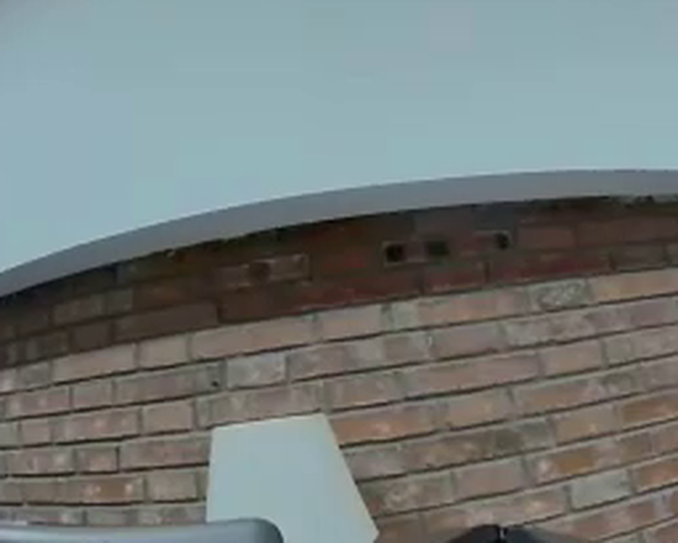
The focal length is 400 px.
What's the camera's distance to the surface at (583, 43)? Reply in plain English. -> Depth: 64.3 centimeters.
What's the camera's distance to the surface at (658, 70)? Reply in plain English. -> Depth: 59.1 centimeters.
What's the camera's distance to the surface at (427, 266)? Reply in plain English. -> Depth: 70.0 centimeters.
